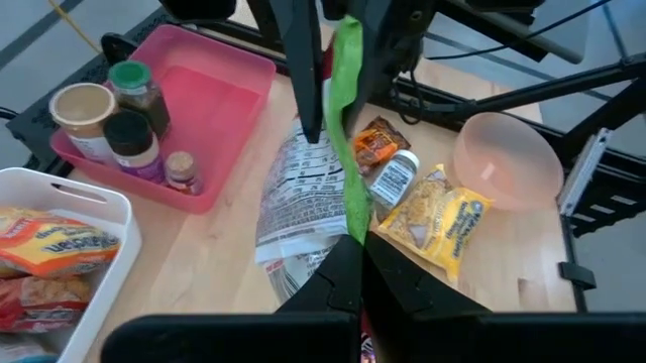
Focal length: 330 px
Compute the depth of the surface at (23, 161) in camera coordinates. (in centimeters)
around 122.3 centimeters
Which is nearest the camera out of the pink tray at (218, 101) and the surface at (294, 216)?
the surface at (294, 216)
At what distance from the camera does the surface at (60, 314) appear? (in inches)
around 11.2 inches
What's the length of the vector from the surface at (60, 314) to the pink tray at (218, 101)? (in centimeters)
around 34.6 centimeters
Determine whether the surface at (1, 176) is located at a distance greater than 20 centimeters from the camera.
yes
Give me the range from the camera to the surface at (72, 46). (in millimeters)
around 1556 millimeters
